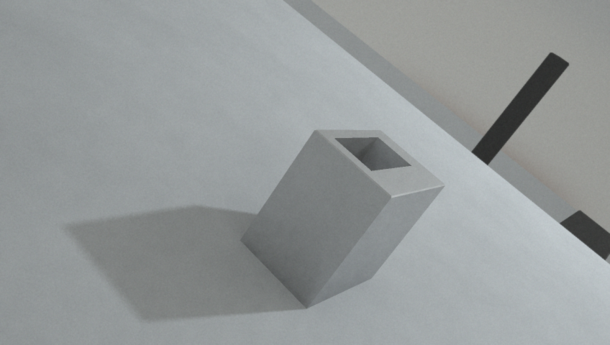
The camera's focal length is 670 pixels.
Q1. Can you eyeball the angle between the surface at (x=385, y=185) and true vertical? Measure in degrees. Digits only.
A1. 89

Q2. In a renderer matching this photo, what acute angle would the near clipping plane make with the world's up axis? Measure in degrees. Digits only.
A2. 21

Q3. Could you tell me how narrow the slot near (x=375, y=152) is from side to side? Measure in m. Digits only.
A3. 0.02

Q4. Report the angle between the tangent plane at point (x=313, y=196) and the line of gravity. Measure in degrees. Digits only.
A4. 0

